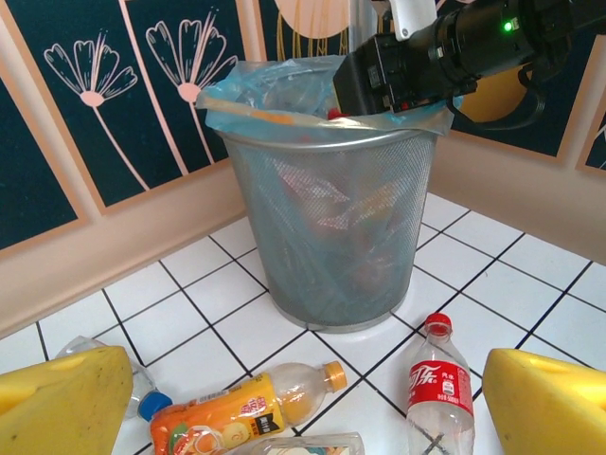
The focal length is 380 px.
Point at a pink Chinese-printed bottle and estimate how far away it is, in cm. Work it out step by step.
Pixel: (440, 400)
Edges: (409, 383), (470, 383)
Span in pixels = 470 - 409 = 61 px
True span: about 5.9 cm
Distance from the camera = focal length * true span / span in pixels = 380 * 5.9 / 61 = 36.8 cm
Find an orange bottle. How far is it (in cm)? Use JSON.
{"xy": [280, 398], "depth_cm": 37.6}
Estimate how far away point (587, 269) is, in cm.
54.8
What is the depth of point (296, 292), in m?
0.472
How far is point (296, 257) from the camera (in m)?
0.429
